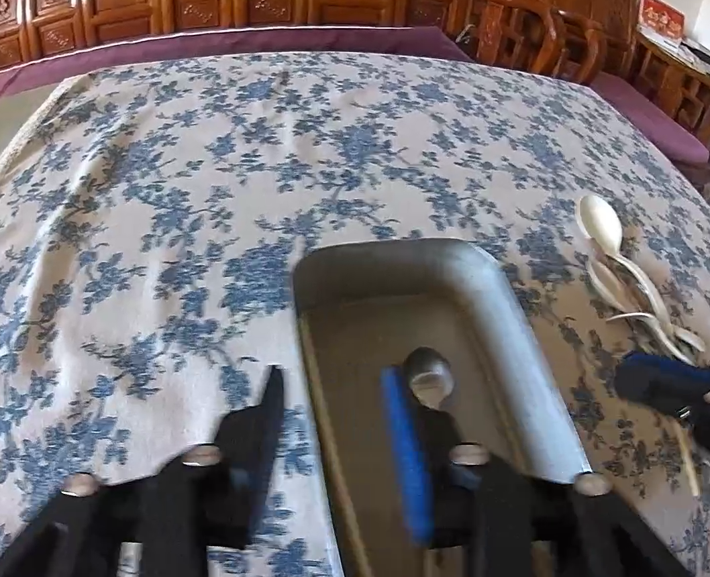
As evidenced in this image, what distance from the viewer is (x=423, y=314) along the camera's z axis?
27.2cm

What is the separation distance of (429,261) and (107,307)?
217mm

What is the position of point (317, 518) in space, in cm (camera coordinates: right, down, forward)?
(-1.8, 11.6, 18.5)

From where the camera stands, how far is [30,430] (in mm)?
181

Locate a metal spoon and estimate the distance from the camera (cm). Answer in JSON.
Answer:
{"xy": [429, 369], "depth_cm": 24.2}

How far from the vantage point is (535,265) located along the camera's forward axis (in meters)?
0.319

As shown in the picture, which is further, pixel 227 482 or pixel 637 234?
pixel 637 234

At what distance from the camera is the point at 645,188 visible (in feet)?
1.461

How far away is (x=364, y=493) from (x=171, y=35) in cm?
123.6

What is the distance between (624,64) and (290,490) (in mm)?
1819

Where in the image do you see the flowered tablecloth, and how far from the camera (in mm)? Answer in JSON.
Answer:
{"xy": [135, 254], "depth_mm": 279}

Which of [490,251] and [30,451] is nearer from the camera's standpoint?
[30,451]

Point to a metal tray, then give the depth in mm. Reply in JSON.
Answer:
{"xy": [479, 261], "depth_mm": 245}

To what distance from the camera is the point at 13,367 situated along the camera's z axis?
20.3 centimetres

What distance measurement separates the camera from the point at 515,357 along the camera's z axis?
0.220 meters

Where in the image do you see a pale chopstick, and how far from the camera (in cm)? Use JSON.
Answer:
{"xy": [337, 462], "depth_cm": 20.3}

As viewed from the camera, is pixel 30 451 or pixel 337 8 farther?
pixel 337 8

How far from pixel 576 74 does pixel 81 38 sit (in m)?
1.411

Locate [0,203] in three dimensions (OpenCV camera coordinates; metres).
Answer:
(-0.360, -0.083, 0.298)

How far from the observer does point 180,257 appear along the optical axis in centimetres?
28.2

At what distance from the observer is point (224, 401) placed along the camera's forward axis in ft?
0.720
